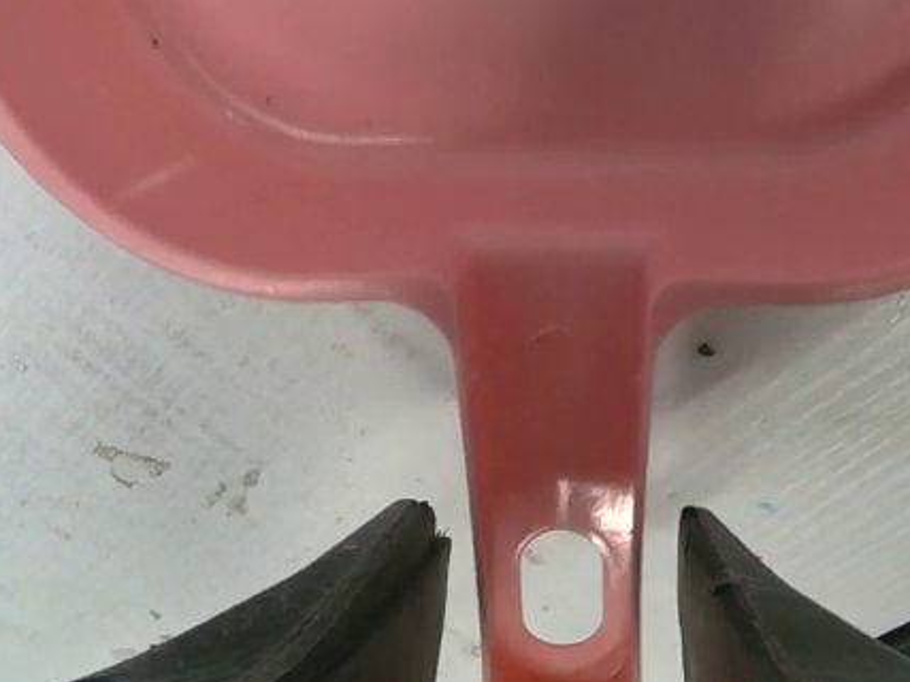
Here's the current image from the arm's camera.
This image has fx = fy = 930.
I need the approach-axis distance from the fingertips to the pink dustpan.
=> Estimated 0.037m.
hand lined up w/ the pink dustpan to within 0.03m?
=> nope
